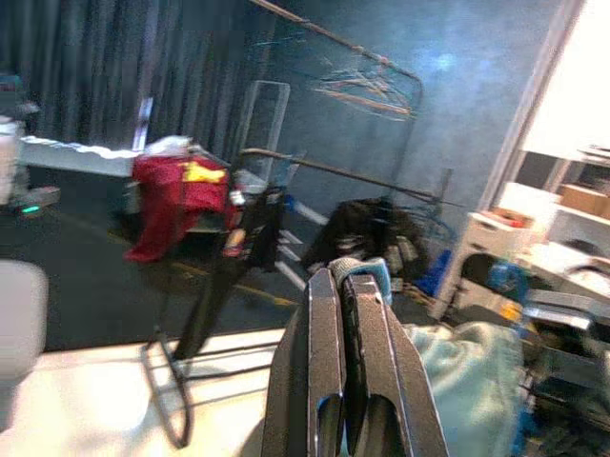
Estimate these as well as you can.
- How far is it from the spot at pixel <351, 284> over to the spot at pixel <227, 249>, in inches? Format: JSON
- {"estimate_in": 39.3}
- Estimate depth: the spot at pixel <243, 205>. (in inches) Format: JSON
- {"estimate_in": 43.8}
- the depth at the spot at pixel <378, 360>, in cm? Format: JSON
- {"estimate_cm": 7.1}
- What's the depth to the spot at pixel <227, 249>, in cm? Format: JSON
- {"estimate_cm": 106.1}
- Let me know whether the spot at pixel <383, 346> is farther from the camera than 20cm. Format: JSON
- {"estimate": false}
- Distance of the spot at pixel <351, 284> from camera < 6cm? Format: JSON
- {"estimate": false}
